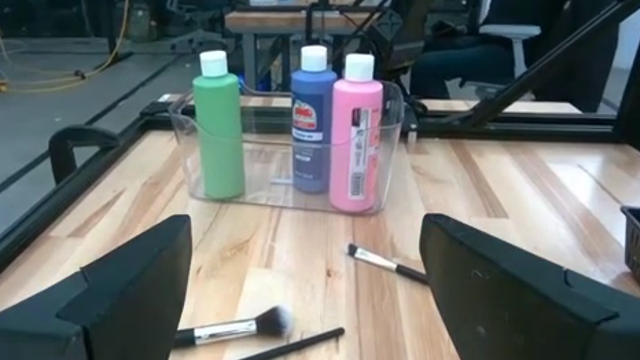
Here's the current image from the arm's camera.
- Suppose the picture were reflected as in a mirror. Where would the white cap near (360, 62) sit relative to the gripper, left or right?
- Left.
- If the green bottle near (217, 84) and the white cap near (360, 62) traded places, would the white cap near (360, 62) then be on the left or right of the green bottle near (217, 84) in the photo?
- Left.
